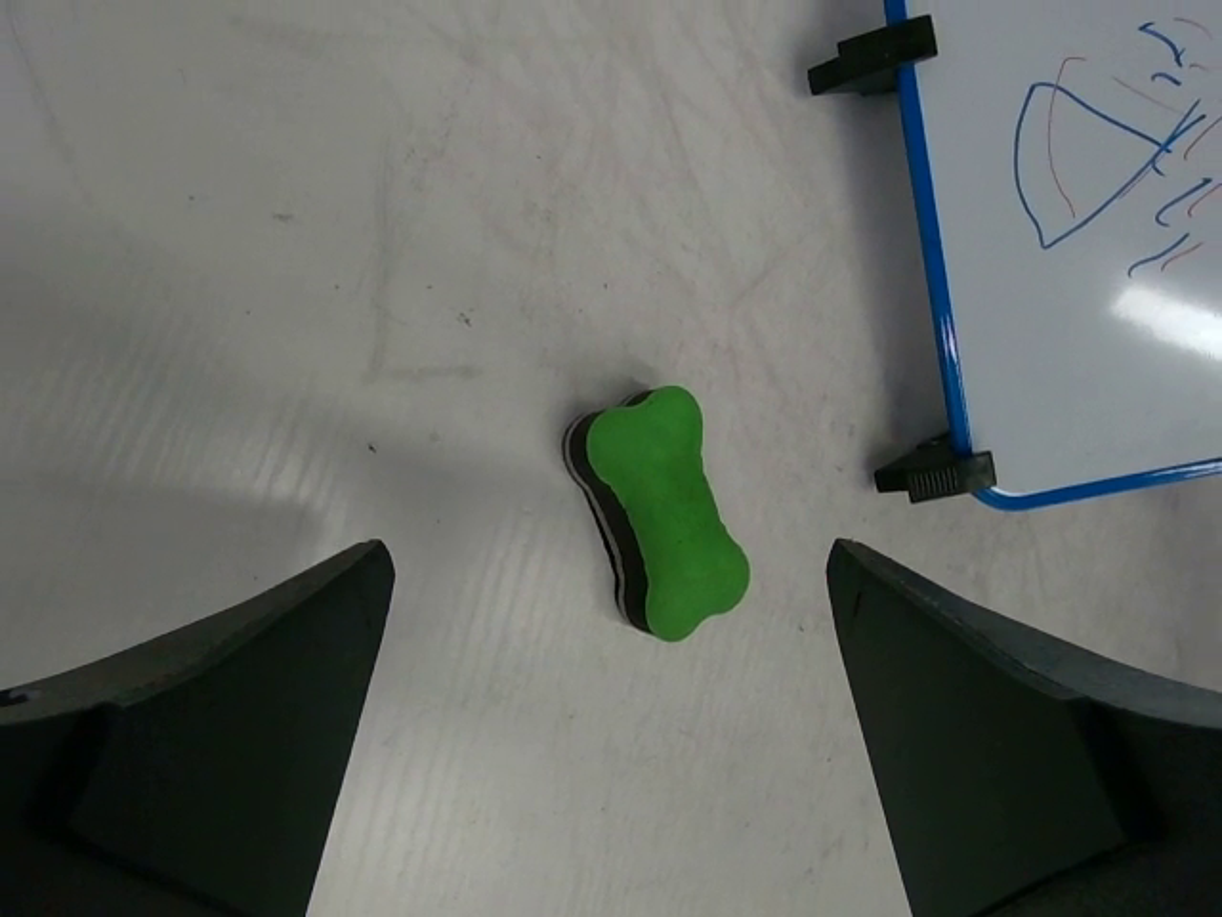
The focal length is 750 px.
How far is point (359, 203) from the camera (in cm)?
18.7
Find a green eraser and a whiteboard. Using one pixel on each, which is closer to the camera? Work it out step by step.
Green eraser: at (634, 457), depth ≈ 21.0 cm
Whiteboard: at (1062, 123), depth ≈ 24.9 cm
Depths: 21.0 < 24.9
Closer to the camera: green eraser
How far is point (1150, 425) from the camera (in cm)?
26.2
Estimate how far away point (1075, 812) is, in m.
0.071
